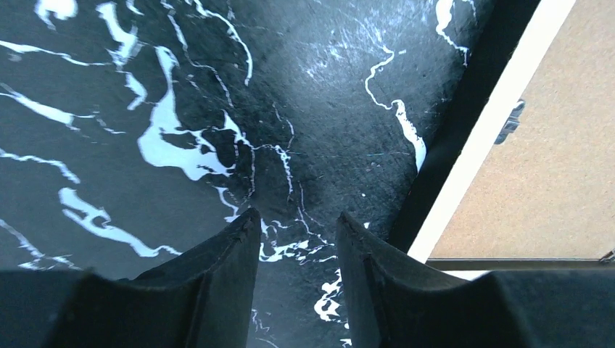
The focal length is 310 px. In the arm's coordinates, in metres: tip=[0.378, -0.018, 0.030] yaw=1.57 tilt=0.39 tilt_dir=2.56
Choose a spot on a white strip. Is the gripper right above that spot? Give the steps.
White strip: pixel (545, 23)
Where the gripper would land: (291, 199)
Gap right in the picture ≈ 0.094 m
Gap up in the picture ≈ 0.082 m
Picture right, in the arm's axes = (cos(yaw), sin(yaw)) = (cos(1.57), sin(1.57)) = (0.001, 1.000)
Picture up, in the arm's axes = (-sin(yaw), cos(yaw)) = (-1.000, 0.001)
Move = gap right × picture right + gap up × picture up = 0.094 × (0.001, 1.000) + 0.082 × (-1.000, 0.001) = (-0.082, 0.094) m
Target = tip + move = (0.378, -0.018) + (-0.082, 0.094) = (0.296, 0.076) m
Distance to move = √((-0.082)² + 0.094²) = 0.125 m
Lined up (within 0.02 m)? 0.125 ≥ 0.02, so no
